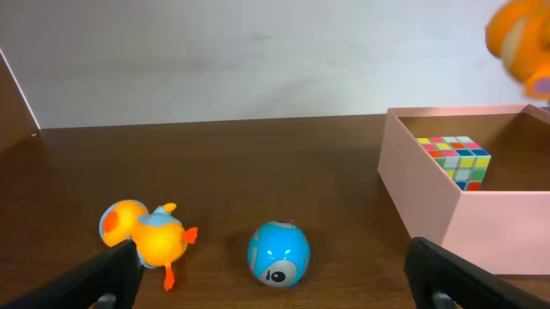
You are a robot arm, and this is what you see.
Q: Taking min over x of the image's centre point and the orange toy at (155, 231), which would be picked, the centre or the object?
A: the object
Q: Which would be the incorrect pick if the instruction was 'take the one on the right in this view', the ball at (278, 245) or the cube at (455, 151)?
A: the ball
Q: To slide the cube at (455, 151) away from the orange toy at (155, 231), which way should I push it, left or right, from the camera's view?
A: right
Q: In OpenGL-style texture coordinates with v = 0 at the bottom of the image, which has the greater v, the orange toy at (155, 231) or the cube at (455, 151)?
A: the cube
